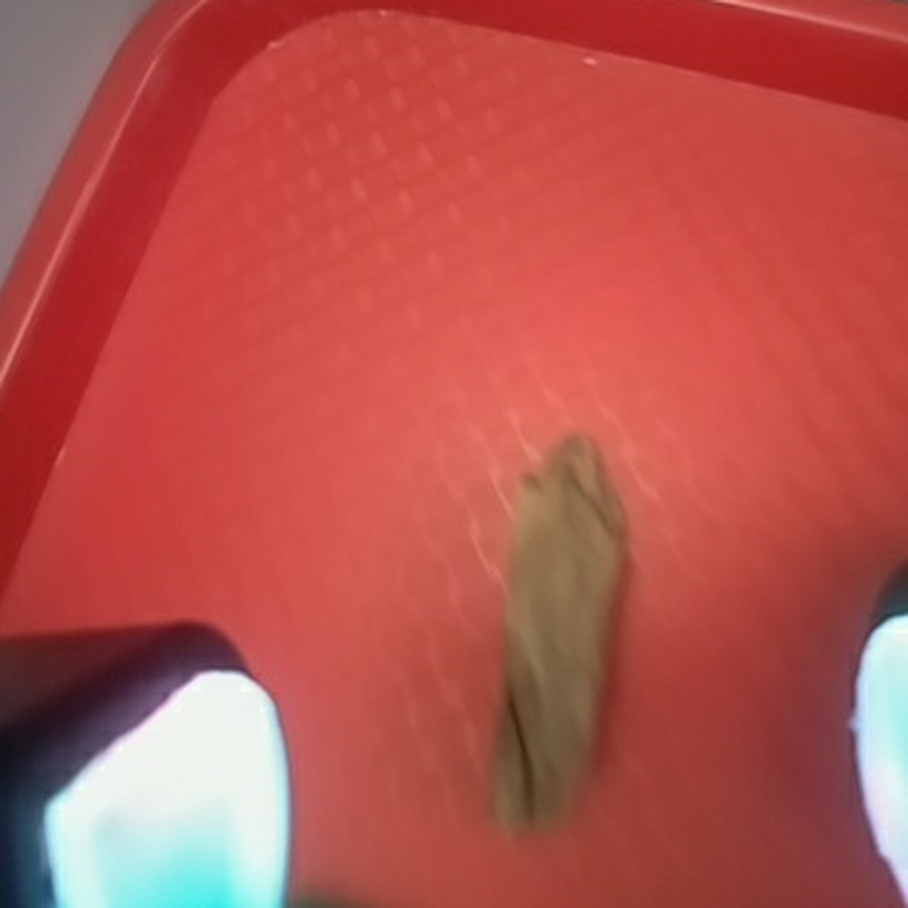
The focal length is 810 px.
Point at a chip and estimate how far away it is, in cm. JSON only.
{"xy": [565, 627], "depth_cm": 13.6}
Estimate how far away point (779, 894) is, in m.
0.136
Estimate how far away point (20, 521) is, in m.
0.168
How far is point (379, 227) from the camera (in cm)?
17.4
